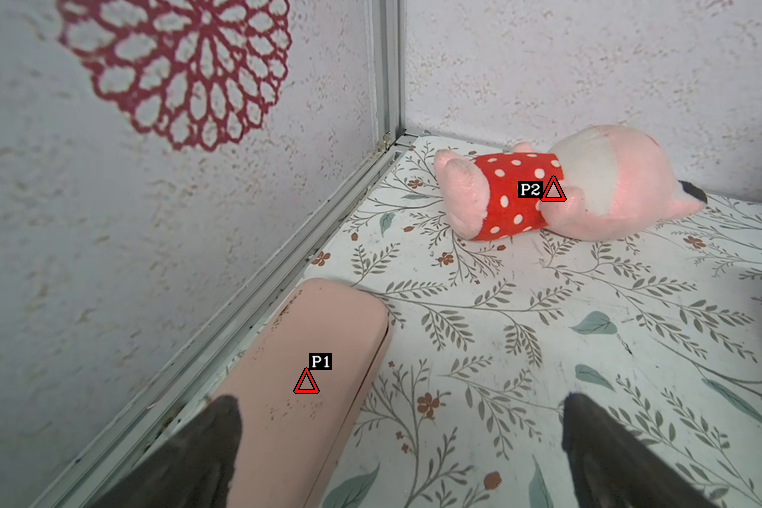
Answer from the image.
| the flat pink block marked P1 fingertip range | 10.8 cm |
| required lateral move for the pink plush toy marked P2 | right |
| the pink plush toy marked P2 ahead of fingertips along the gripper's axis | 17.7 cm |
